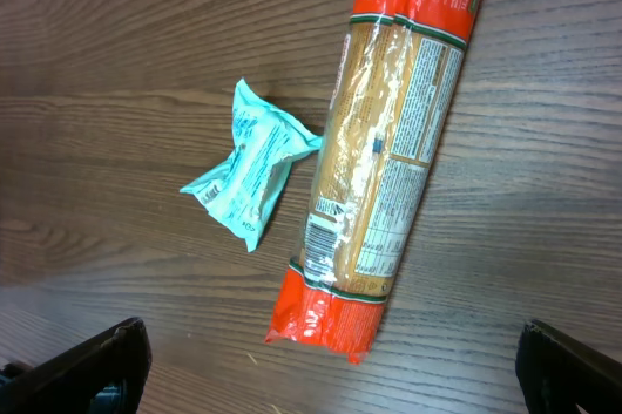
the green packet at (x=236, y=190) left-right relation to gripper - Left
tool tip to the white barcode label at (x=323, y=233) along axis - 6.2 in
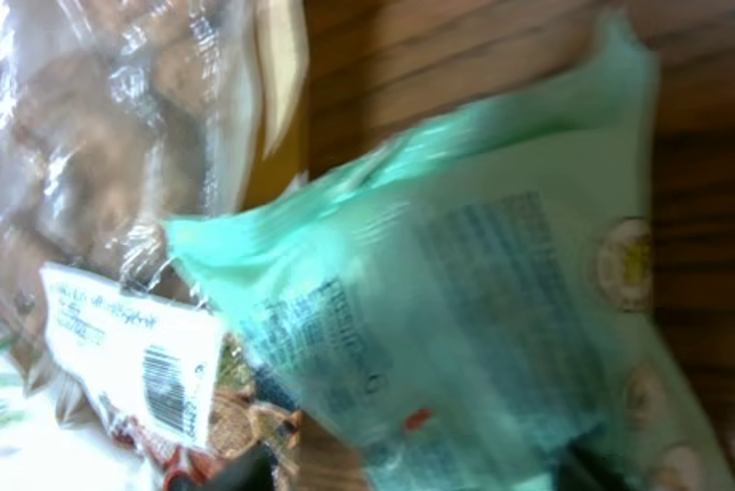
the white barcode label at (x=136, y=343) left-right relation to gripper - Left
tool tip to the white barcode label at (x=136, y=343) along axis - 1.2 in
